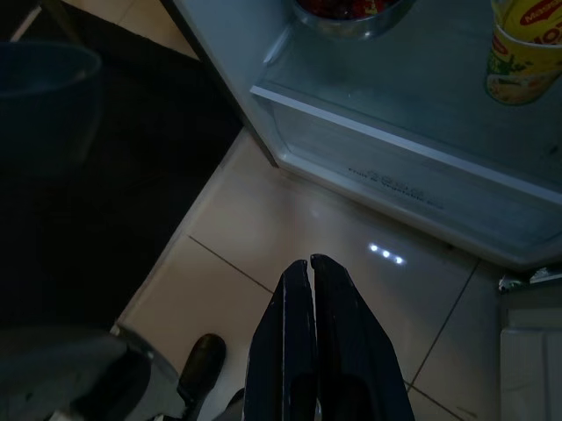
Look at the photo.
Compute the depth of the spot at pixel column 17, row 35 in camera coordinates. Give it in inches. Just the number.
45.3

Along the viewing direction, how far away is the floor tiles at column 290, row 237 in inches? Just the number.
29.3

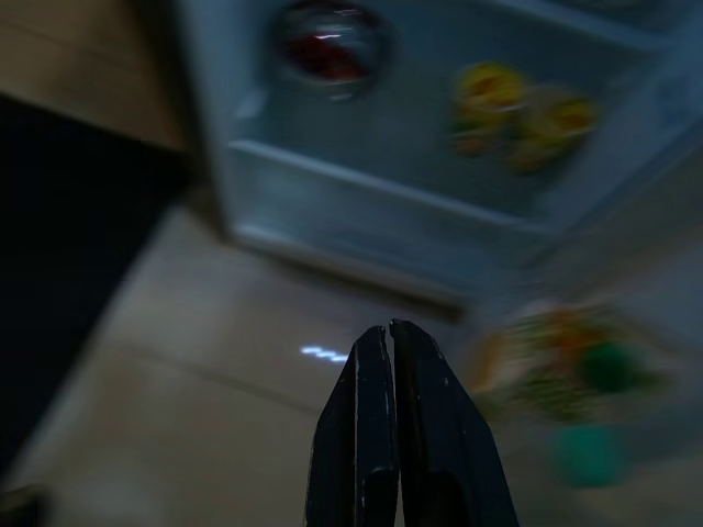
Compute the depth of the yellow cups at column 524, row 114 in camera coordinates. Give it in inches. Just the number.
21.0

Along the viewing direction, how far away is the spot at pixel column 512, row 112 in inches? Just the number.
20.9

